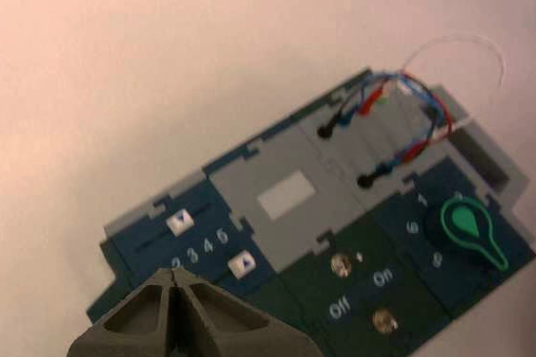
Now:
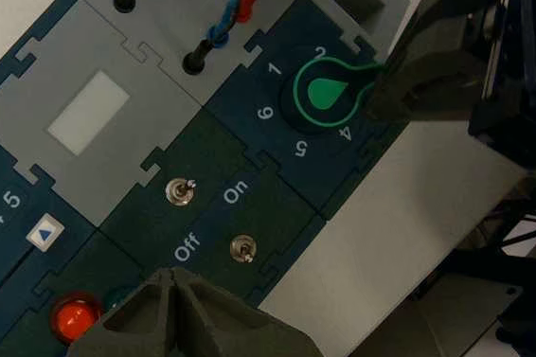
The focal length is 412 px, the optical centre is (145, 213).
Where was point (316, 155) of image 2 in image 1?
[449, 268]
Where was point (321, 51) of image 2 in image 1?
[459, 197]
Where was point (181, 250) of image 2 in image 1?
[335, 308]
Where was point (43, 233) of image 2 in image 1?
[244, 261]
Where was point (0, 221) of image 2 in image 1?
[210, 247]
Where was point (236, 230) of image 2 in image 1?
[380, 306]
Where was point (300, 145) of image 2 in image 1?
[437, 257]
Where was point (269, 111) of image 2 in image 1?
[415, 227]
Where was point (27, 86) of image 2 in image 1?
[250, 167]
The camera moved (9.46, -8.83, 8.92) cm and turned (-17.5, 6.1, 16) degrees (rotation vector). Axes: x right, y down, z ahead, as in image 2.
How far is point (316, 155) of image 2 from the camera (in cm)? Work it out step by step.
Same point in image 1: (449, 268)
Lens distortion: small
Corrected for the turn = (449, 268) rotated by (17.5, -6.1, -16) degrees = (381, 65)
Shift in y = 65 - 155 = -90 px
Pixels from centre = 65 - 213 = -148 px
Depth = (focal length * move down - pixels from centre * move ahead) / shift = (412 * (-8.83) - (-148) * 8.92) / (-90) = (-3637.96 - (-1320.16)) / (-90) = -2317.8 / (-90) = 25.8 cm
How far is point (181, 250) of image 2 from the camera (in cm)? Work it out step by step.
Same point in image 1: (335, 308)
Lens distortion: small
Corrected for the turn = (335, 308) rotated by (17.5, -6.1, -16) degrees = (284, 133)
Shift in y = 133 - 250 = -117 px
Pixels from centre = 133 - 213 = -80 px
Depth = (focal length * move down - pixels from centre * move ahead) / shift = (412 * (-8.83) - (-80) * 8.92) / (-117) = (-3637.96 - (-713.6)) / (-117) = -2924.36 / (-117) = 25.0 cm
